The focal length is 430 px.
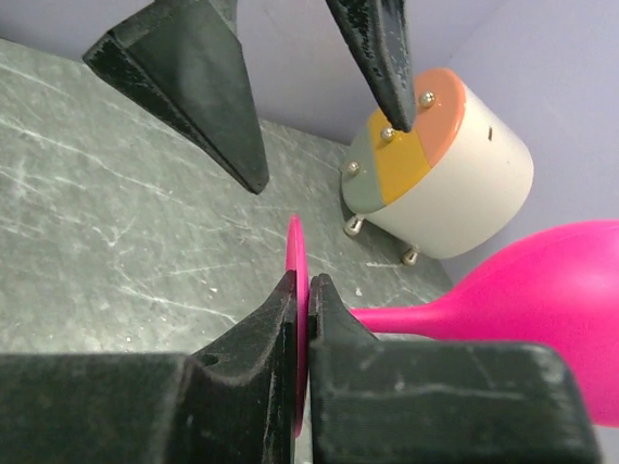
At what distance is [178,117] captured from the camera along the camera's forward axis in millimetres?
162

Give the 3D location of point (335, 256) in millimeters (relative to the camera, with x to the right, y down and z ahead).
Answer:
(36, 35, 600)

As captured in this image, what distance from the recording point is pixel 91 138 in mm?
457

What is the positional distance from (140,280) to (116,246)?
0.040 m

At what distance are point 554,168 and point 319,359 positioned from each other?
750 millimetres

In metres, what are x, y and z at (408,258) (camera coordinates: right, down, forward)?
(0.164, 0.043, 0.700)

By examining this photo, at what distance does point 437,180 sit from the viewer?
540 millimetres

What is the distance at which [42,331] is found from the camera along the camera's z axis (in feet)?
1.048

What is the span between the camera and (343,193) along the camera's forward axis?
67.5cm

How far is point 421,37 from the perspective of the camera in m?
0.726

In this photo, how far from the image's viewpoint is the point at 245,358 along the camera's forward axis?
0.077 meters

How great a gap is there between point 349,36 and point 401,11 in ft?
0.079

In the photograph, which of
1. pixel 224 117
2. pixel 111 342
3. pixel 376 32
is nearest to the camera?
pixel 376 32

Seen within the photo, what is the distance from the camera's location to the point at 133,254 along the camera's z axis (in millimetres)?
405

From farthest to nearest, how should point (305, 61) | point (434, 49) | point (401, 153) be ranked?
point (434, 49), point (305, 61), point (401, 153)

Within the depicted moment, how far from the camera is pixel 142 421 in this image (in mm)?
31

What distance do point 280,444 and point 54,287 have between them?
1.106 feet

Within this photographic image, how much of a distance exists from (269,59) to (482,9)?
387mm

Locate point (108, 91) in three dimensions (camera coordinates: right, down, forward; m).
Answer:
(-0.241, -0.168, 0.515)

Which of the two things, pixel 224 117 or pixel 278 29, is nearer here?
pixel 224 117

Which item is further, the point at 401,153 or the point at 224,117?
the point at 401,153

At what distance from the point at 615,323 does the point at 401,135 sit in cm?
50.4

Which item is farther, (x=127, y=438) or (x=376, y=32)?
(x=376, y=32)
